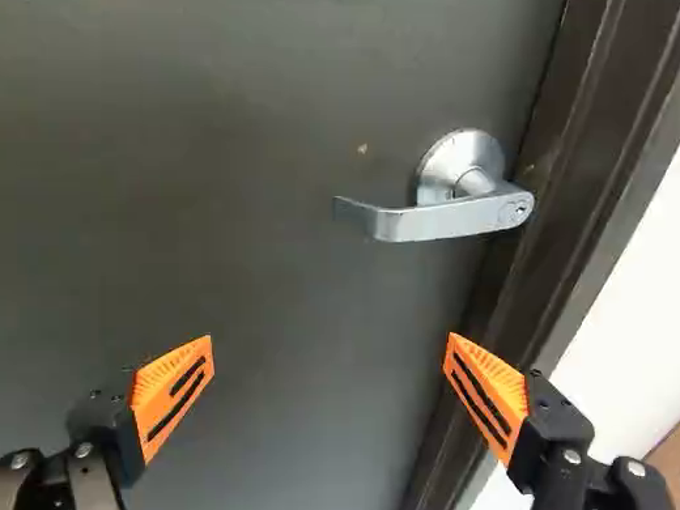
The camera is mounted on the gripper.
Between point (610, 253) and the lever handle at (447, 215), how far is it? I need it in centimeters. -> 15.8 cm
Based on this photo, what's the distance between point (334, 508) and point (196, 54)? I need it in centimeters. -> 65.3 cm
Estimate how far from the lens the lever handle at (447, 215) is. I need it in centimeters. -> 21.3 cm
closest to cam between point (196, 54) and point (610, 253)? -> point (196, 54)
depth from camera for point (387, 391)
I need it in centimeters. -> 40.5 cm
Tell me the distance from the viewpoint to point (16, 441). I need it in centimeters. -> 25.3 cm
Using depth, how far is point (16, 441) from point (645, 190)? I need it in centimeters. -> 56.5 cm
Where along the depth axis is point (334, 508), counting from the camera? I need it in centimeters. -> 51.6 cm
